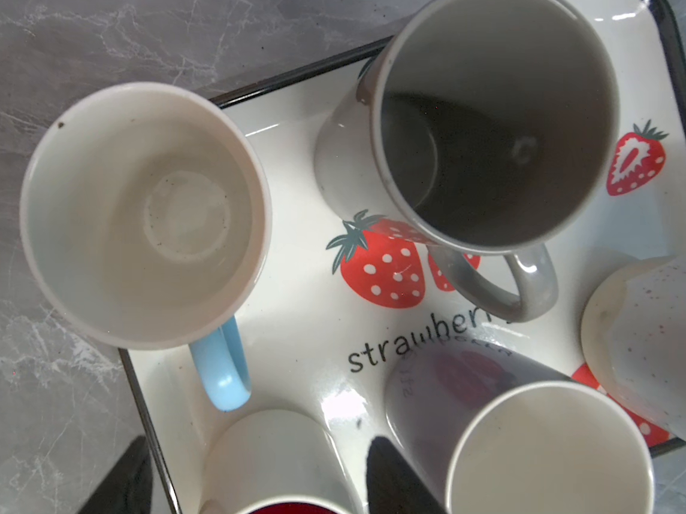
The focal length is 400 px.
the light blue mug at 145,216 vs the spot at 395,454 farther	the light blue mug at 145,216
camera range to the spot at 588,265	28.5 cm
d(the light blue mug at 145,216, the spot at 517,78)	18.7 cm
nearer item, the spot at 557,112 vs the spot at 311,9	the spot at 557,112
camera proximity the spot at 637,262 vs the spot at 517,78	the spot at 517,78
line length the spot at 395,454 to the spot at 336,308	16.0 cm
